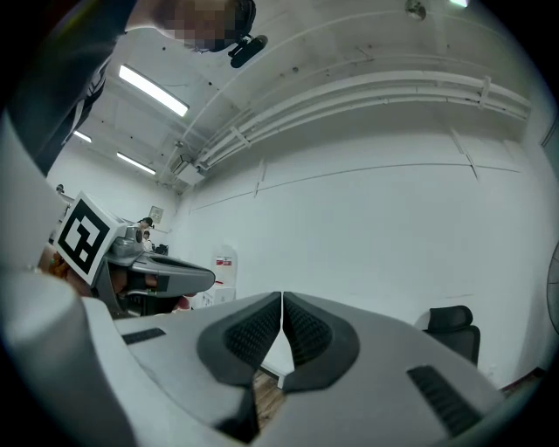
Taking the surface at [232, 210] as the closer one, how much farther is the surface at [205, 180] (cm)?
136

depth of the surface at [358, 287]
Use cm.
86

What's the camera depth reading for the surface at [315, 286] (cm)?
104

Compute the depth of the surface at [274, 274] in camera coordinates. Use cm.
129

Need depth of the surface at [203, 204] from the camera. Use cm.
285

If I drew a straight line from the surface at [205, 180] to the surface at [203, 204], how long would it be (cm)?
107

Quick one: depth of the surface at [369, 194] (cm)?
103

